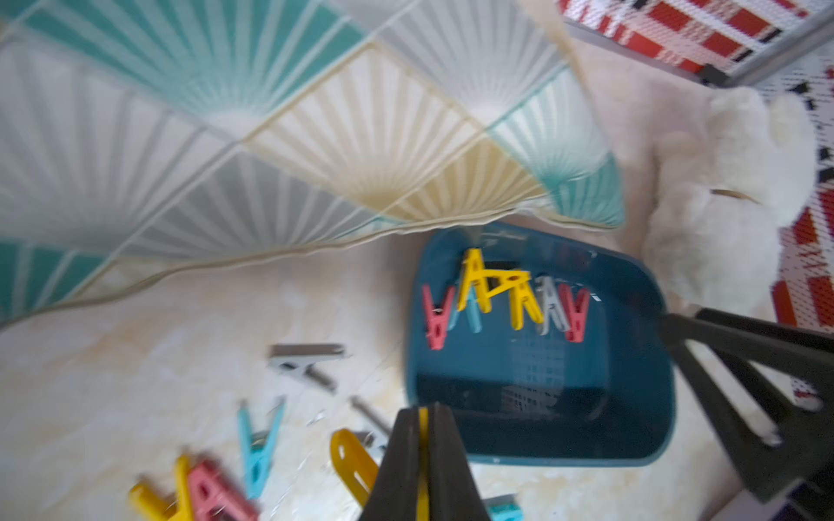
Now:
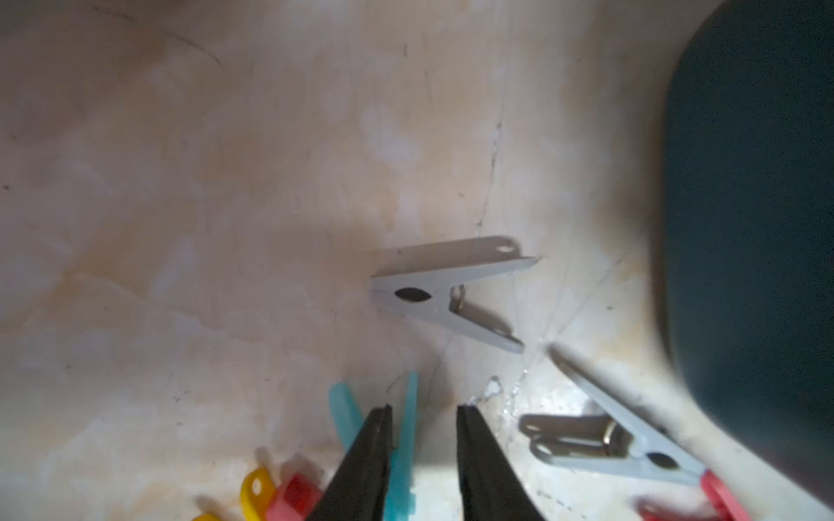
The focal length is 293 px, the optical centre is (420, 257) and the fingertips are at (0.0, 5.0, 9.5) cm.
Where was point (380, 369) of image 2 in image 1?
[265, 403]
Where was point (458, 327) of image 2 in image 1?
[307, 383]
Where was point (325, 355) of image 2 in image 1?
[238, 393]
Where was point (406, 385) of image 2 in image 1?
[277, 411]
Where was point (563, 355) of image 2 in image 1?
[357, 401]
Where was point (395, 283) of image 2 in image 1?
[281, 360]
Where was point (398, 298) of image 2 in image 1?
[281, 367]
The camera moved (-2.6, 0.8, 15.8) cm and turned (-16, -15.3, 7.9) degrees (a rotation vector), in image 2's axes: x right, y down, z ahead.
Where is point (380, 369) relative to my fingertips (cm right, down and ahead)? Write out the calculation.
Match in image 1: (265, 403)
Lens distortion: small, but non-square pixels can throw off triangulation
Depth by eye ≈ 10.7 cm
Right of the camera ≈ -1.4 cm
Down from the camera ≈ 3.8 cm
From the fingertips = (right, down, depth) − fingertips = (-1.4, 3.8, 10.7) − (0.0, 5.0, 9.5) = (-1.4, -1.2, 1.2) cm
Is that point where the fingertips would close? no
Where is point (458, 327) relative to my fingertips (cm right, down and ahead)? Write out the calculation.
Match in image 1: (307, 383)
Lens distortion: small
Corrected for the turn = (307, 383) rotated by (16, 15.3, -7.9) degrees = (406, 297)
Shift in x = 406 − 458 = -52 px
Pixels from centre = 406 − 420 = -14 px
Depth = (focal length × move right − pixels from centre × move ahead) ÷ shift = (293 × (-2.6) − (-14) × 15.8) ÷ (-52) = (-761.8 − (-221.2)) ÷ (-52) = -540.6 ÷ (-52) = 10.4 cm
Right of the camera ≈ 1.4 cm
Down from the camera ≈ 2.3 cm
From the fingertips = (right, down, depth) − fingertips = (1.4, 2.3, 10.4) − (0.0, 5.0, 9.5) = (1.4, -2.7, 0.9) cm
Is that point where the fingertips would close? no
